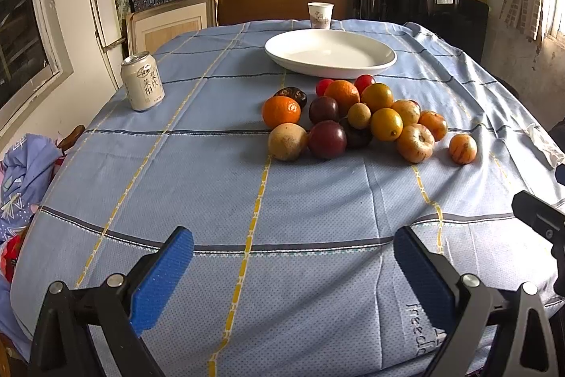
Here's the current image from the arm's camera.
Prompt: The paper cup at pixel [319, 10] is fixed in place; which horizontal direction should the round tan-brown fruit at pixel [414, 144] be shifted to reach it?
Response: left

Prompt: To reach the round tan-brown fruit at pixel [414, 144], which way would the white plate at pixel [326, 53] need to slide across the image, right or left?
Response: right

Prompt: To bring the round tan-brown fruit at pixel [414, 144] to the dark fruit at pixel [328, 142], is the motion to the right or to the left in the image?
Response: left

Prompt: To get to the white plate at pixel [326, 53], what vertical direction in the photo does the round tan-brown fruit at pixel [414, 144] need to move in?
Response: up

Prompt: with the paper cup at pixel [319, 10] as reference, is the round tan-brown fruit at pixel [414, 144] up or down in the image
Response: down

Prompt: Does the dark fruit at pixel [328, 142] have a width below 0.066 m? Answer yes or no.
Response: Yes.

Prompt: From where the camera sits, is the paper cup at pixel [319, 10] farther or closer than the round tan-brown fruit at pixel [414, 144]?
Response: farther

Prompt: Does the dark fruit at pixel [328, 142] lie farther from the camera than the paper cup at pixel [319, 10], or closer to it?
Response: closer

